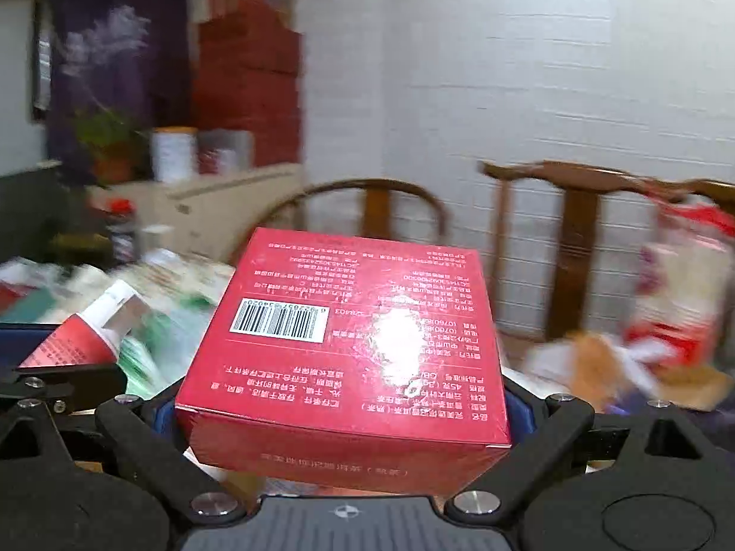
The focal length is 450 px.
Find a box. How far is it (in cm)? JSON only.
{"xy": [348, 360], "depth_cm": 11.2}
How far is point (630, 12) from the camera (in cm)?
94.9
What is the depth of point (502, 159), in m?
1.30
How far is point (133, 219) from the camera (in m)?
0.85
